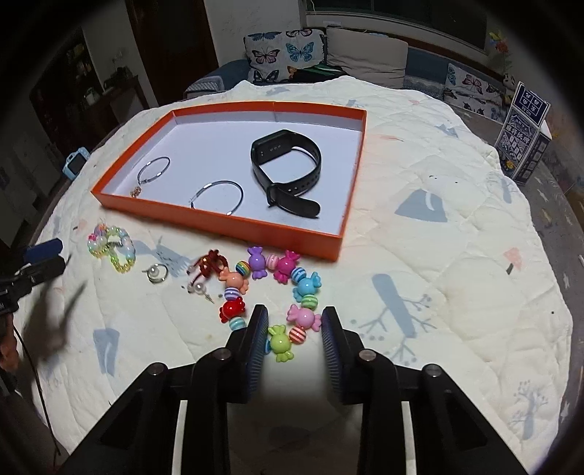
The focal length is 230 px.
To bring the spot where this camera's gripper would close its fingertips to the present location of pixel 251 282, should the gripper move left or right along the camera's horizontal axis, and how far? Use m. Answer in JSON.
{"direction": "left", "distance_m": 0.029}

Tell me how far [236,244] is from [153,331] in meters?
0.090

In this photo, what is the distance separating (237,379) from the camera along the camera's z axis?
0.213 ft

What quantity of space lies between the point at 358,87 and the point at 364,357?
0.417 m

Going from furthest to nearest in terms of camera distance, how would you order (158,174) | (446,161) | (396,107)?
(396,107)
(158,174)
(446,161)

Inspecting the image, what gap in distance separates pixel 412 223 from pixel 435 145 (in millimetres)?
147

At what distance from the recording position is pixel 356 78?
47.43 inches

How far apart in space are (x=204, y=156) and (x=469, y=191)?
288mm

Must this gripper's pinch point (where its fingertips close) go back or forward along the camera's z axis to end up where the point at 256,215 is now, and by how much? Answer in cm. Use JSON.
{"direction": "forward", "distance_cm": 4.6}

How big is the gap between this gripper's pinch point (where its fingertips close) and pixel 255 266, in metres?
0.041

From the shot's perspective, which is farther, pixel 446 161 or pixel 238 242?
pixel 446 161

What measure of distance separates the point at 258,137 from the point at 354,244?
0.178 metres

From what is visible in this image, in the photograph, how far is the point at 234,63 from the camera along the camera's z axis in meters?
1.225

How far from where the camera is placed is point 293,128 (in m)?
0.243

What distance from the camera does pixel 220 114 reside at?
0.266 metres

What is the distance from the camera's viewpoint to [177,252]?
0.540 ft

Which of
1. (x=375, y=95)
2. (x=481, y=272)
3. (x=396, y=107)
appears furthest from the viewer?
(x=375, y=95)

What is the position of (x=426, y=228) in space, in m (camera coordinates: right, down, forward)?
(0.102, -0.019, 0.148)

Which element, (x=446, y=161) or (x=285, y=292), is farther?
(x=446, y=161)

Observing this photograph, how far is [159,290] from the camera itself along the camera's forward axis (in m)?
0.147

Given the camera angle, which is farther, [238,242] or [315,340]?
[238,242]

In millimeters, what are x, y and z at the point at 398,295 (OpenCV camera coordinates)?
(65, 26, 126)

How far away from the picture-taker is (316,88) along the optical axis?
12.57 inches

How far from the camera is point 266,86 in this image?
352 millimetres

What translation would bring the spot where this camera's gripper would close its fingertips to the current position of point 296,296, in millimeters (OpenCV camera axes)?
(1, -10, 7)

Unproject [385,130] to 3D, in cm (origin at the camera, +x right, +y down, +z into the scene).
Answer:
(11.3, -14.8, 22.7)

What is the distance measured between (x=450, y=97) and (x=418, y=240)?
188.3 cm
